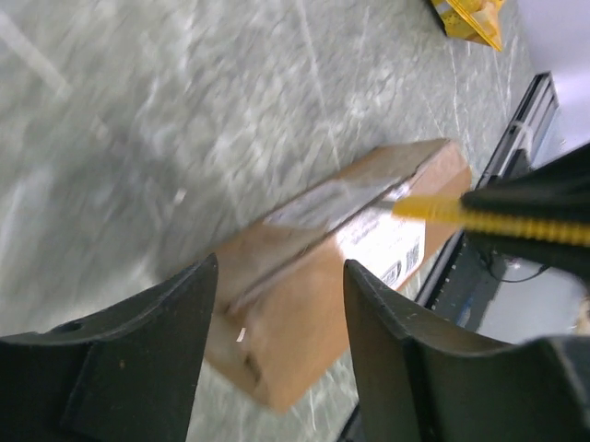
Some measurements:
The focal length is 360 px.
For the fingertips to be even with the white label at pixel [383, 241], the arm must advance 2 inches.
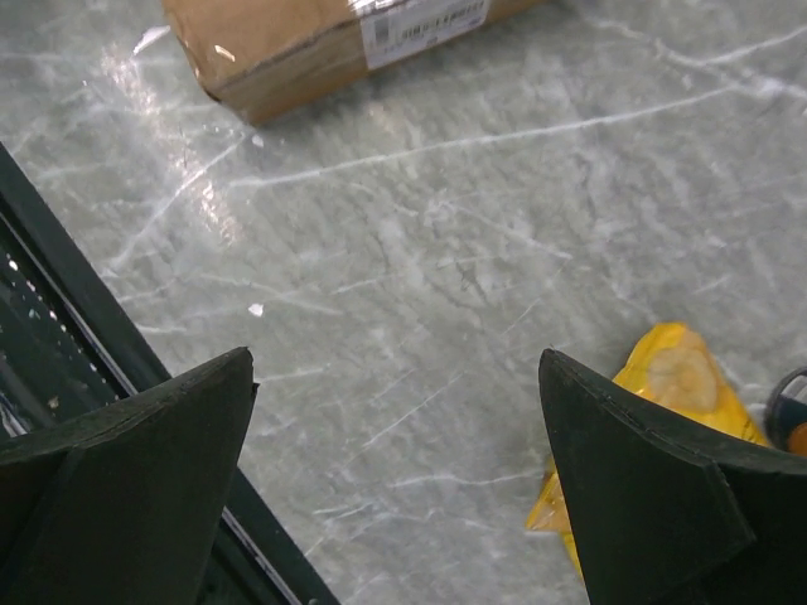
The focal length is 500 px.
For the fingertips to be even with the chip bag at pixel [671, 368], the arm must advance 3 inches.
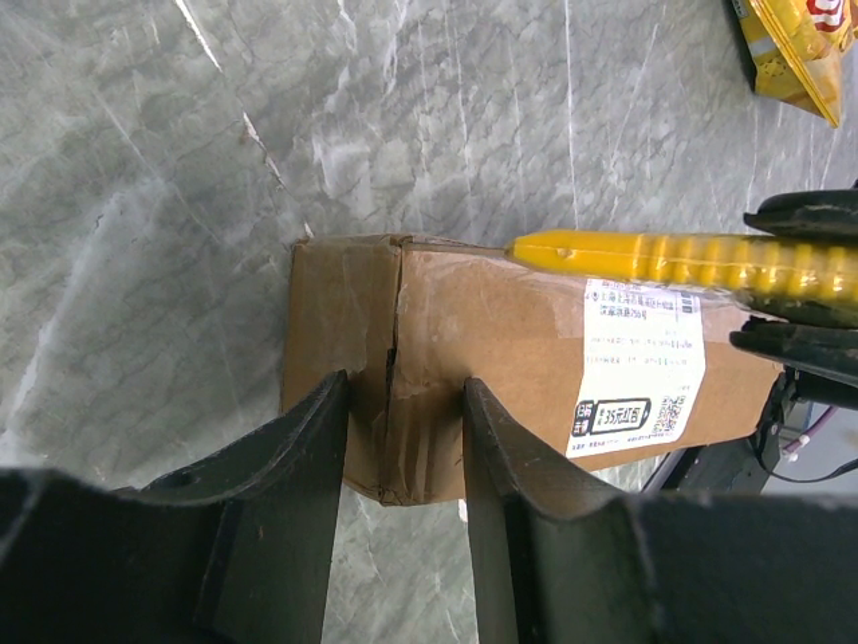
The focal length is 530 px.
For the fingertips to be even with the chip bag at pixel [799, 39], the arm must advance 11 inches.
